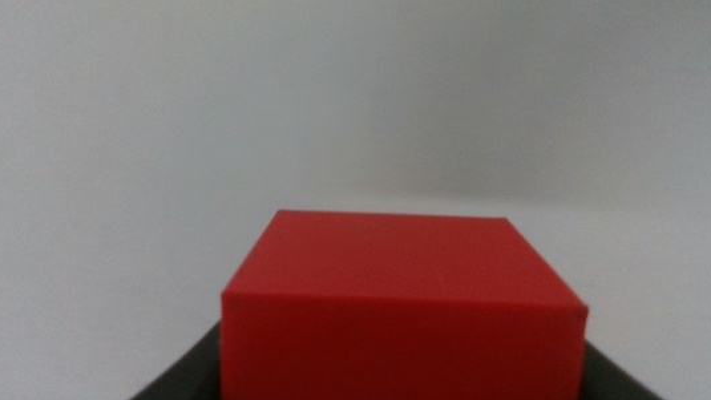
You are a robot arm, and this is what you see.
Which one is closer to the lens, the red cube at pixel (402,314) or pixel (55,113), in this image?
(1) pixel (55,113)
(2) the red cube at pixel (402,314)
2
Has pixel (194,283) got more than 10cm of space between it and the camera?
(1) No
(2) Yes
2
What is the depth value of pixel (611,221)?
(1) 18cm
(2) 8cm
(3) 39cm
1
